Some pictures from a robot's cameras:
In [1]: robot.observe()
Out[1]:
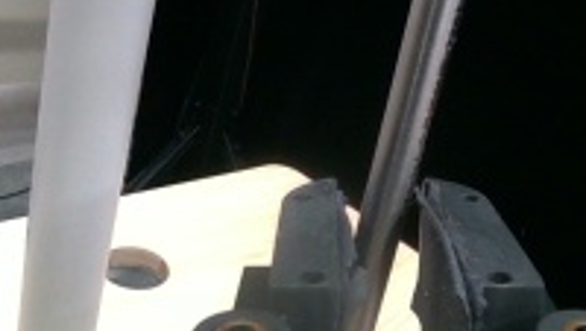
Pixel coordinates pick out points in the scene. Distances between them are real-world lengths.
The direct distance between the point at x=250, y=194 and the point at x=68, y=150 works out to 47 centimeters.
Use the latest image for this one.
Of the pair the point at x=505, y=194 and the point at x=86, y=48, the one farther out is the point at x=505, y=194.
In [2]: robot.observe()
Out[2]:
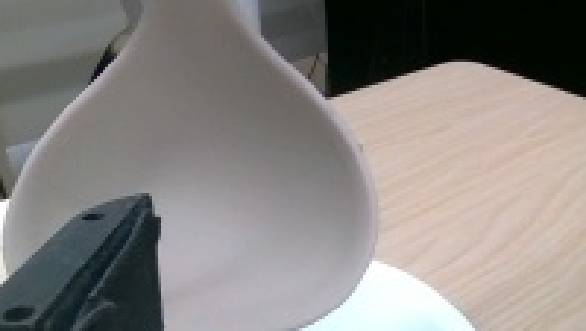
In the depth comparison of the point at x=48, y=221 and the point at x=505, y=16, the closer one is the point at x=48, y=221.
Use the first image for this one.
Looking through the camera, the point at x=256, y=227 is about 56 centimeters away.
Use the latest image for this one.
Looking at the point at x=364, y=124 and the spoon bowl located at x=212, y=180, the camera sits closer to the spoon bowl located at x=212, y=180.
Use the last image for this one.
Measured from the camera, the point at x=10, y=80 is 142 centimeters away.
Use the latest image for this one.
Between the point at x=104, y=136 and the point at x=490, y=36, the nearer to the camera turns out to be the point at x=104, y=136.
